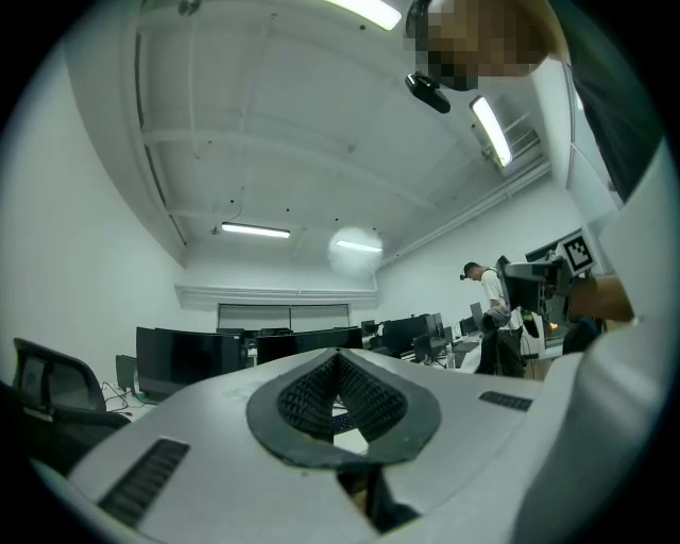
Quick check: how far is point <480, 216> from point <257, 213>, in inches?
Looks like 185.9in.
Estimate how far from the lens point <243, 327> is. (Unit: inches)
Looks like 138.6in.
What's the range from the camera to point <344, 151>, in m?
Approximately 2.061m.
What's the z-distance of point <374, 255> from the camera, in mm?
Estimated at 5272mm.
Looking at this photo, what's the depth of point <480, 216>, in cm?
About 271.6cm.
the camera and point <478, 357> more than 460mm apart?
Yes.
